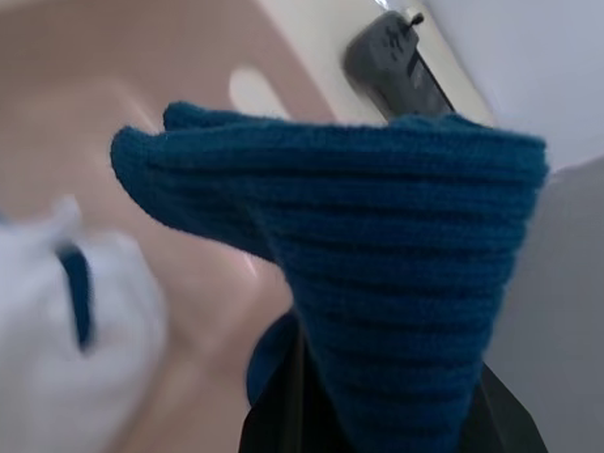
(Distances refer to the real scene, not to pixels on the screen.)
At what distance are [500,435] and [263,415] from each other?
29 mm

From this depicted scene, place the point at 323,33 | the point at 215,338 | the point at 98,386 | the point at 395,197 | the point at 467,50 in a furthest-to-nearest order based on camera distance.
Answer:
the point at 467,50 > the point at 323,33 > the point at 215,338 > the point at 98,386 > the point at 395,197

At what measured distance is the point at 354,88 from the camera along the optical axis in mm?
468

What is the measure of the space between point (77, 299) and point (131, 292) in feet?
0.08

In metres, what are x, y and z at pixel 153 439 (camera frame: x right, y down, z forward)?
(-0.065, 0.093, 0.223)

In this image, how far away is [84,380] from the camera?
0.19 m

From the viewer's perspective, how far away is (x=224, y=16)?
0.25 meters

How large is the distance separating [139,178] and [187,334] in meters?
0.21

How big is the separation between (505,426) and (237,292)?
23.9 cm

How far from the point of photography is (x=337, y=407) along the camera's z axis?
0.195ft

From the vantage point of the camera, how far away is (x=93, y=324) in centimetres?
19.7

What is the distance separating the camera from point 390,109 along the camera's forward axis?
0.49 m

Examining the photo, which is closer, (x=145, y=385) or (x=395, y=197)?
(x=395, y=197)

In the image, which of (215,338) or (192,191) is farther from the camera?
(215,338)

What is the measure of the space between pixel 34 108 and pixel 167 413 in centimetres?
14.8

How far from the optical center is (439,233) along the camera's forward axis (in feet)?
0.17

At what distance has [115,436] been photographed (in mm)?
214

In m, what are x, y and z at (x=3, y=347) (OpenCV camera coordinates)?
(-0.097, 0.039, 0.169)

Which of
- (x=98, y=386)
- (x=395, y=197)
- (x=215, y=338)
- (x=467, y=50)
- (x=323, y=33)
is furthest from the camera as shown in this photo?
(x=467, y=50)

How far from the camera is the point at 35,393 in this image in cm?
17.9

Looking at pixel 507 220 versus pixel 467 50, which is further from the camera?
pixel 467 50

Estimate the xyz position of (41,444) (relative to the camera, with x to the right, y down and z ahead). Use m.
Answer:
(-0.094, 0.078, 0.184)

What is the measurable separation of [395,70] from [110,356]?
0.36m
